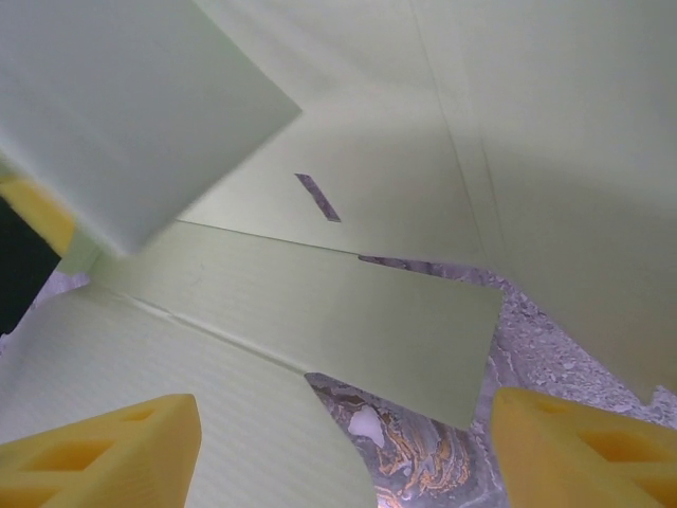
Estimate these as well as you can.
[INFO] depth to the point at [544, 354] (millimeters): 177
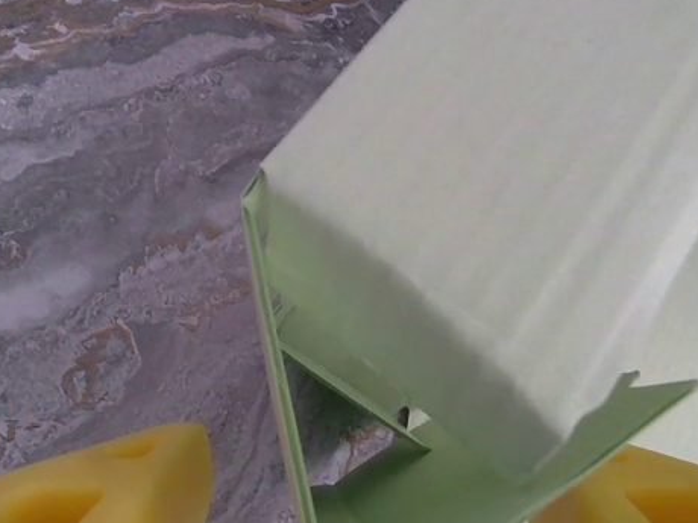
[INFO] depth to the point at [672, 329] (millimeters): 174
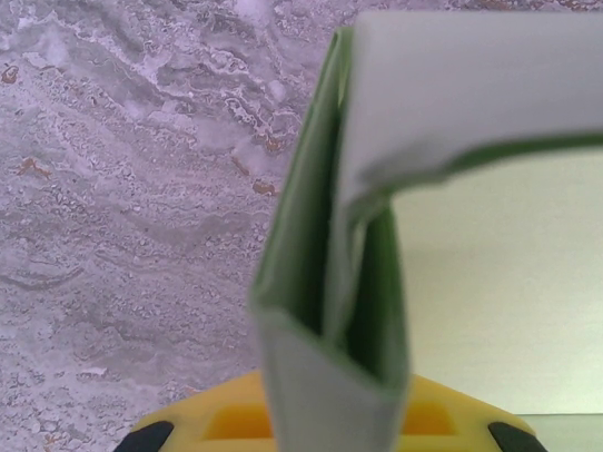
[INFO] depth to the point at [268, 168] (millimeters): 181
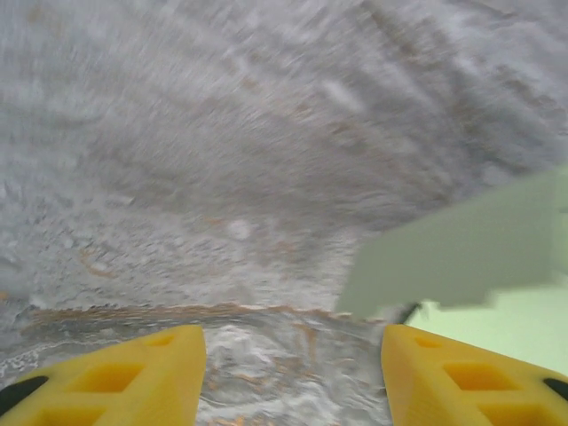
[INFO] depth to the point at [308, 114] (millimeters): 207
